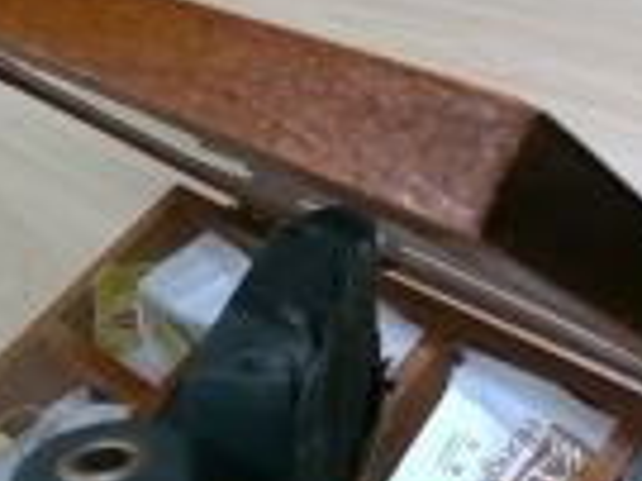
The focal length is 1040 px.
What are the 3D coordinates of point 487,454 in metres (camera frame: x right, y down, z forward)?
(0.043, 0.055, 0.265)

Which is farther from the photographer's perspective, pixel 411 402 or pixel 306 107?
pixel 411 402

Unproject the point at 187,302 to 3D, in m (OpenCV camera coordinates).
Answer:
(-0.040, 0.019, 0.338)

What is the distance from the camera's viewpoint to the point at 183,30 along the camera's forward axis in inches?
3.34

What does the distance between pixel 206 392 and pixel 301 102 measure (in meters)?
0.021

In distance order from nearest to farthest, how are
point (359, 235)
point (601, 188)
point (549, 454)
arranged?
point (601, 188)
point (359, 235)
point (549, 454)

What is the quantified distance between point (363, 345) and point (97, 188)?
40.3 centimetres

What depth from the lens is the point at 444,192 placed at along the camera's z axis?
6.5 centimetres

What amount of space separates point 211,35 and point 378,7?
41.8cm

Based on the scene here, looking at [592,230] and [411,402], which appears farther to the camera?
[411,402]

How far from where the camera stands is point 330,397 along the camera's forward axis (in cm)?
7.8

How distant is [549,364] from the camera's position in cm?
26.0

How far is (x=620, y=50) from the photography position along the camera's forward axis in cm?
40.5

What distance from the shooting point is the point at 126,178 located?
0.475 metres

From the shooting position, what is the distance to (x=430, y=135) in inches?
2.61

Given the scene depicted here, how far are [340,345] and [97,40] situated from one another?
34 millimetres

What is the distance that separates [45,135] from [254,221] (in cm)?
21.0

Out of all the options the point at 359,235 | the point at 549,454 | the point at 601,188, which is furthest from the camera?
the point at 549,454

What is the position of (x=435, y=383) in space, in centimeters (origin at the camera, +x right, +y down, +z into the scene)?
(3.2, 3.8, 28.0)

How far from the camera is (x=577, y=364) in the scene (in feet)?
0.841

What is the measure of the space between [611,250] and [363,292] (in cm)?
2.4

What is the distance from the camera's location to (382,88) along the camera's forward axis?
2.75 inches

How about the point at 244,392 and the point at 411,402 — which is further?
the point at 411,402
